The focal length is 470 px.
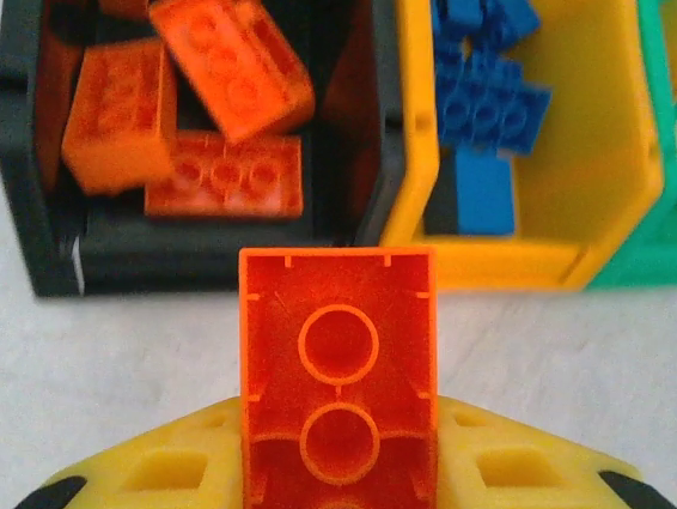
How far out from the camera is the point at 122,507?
5.6 centimetres

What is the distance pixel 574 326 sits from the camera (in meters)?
0.274

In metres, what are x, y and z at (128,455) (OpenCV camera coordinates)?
(-0.030, 0.029, 0.068)

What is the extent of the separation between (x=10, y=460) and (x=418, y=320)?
0.595 ft

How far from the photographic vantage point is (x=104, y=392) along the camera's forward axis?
0.620 feet

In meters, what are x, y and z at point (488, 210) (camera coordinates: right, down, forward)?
(0.070, -0.021, 0.219)

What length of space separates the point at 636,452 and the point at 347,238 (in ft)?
0.761

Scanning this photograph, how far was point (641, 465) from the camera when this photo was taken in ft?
0.911

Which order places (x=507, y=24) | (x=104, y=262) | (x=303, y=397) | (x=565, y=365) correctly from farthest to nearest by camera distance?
1. (x=565, y=365)
2. (x=507, y=24)
3. (x=104, y=262)
4. (x=303, y=397)

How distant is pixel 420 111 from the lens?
0.160 m

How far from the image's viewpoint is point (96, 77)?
0.174 metres

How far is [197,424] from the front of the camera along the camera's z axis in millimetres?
79

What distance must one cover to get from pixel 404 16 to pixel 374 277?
4.78 inches

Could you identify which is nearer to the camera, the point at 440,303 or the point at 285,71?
the point at 285,71

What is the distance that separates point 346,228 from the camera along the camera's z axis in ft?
0.610

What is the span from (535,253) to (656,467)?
0.176 metres

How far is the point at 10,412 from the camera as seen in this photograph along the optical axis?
0.178 m

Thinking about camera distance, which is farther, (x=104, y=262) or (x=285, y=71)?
(x=285, y=71)

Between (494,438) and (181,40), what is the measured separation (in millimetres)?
183

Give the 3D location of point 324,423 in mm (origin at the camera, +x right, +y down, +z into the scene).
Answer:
(-2, 27, 76)

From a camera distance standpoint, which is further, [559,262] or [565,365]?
[565,365]

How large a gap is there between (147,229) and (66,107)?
0.182 ft

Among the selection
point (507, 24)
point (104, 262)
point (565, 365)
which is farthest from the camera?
point (565, 365)
